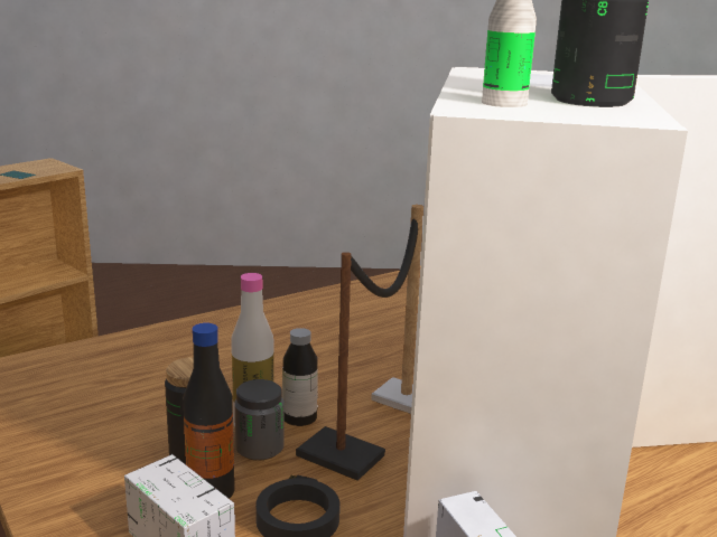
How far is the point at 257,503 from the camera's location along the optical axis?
99.2cm

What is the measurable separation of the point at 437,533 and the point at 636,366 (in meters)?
0.247

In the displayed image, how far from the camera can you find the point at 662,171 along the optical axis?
680 millimetres

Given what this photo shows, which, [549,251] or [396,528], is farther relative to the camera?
[396,528]

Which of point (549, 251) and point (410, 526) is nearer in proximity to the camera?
point (549, 251)

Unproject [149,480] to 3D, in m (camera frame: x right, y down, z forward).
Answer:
(-0.239, 0.243, 0.934)

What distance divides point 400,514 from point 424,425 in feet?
0.885

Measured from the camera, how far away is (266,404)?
3.564 feet

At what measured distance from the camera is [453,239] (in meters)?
0.729

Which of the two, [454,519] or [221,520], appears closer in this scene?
[454,519]

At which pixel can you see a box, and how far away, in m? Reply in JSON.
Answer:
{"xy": [176, 502], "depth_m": 0.898}

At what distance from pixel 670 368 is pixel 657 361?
0.025 metres

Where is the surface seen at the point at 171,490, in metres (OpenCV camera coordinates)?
(-0.210, 0.250, 0.918)

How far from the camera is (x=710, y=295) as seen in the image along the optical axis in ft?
3.632

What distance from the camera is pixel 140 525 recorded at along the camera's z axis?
941 millimetres

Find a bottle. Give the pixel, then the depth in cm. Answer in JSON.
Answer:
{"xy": [299, 379], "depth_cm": 117.6}

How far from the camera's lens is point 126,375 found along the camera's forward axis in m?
1.329

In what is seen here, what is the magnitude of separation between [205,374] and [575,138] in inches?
20.53

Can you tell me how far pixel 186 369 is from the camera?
3.449ft
